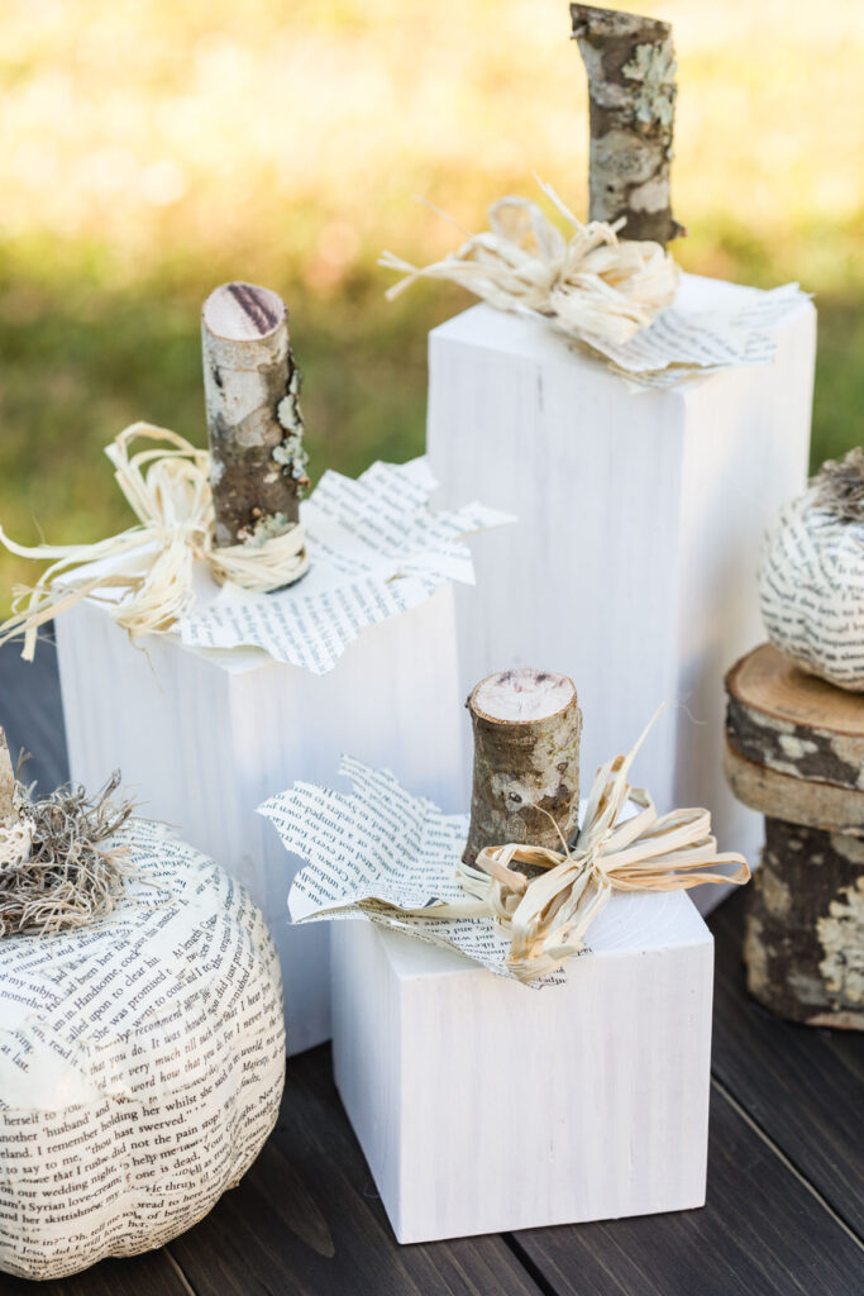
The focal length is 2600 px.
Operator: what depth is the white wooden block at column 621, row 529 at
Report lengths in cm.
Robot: 80 centimeters, roughly.
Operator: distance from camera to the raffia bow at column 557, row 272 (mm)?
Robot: Roughly 808 millimeters.
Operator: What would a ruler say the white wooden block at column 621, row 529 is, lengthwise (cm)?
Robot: I'd say 19 centimeters.
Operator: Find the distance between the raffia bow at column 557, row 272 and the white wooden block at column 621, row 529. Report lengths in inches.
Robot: The distance is about 3 inches.
